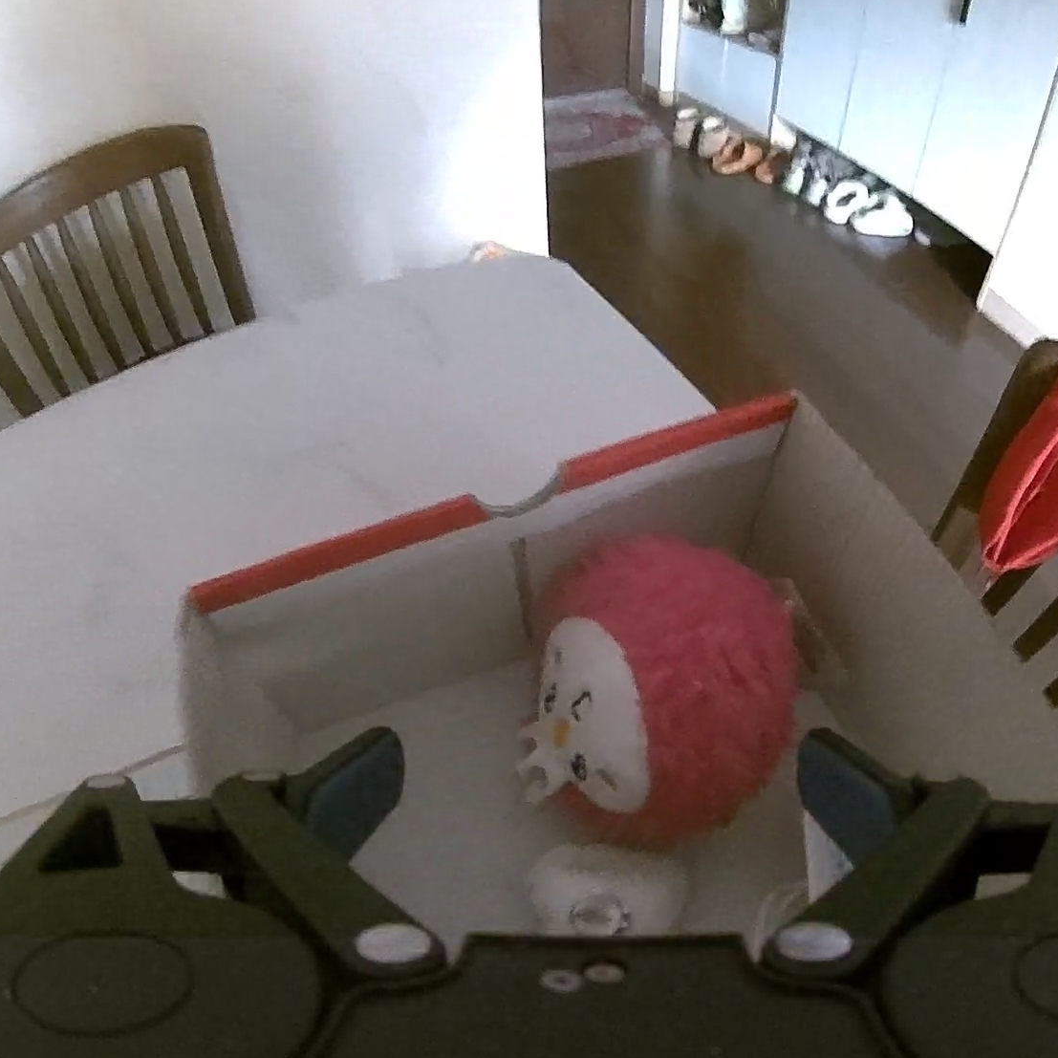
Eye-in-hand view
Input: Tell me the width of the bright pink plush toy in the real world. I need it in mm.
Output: 75 millimeters
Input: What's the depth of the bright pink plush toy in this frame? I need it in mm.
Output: 189 millimeters
